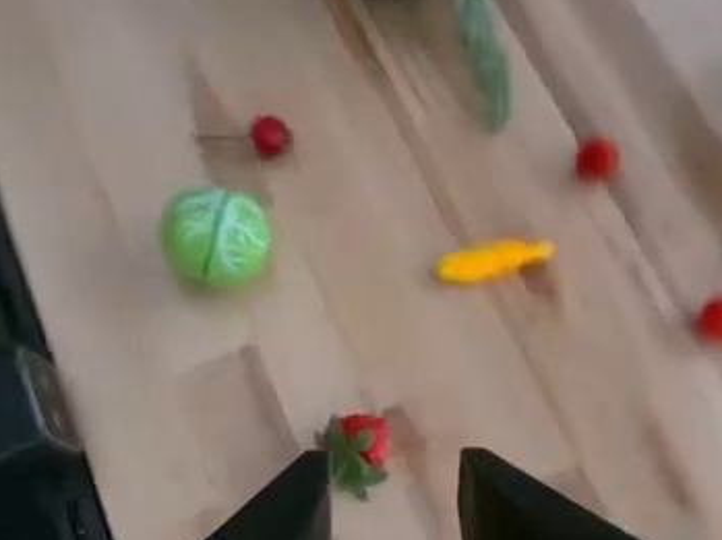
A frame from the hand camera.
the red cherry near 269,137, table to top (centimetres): 2
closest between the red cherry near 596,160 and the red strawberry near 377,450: red strawberry
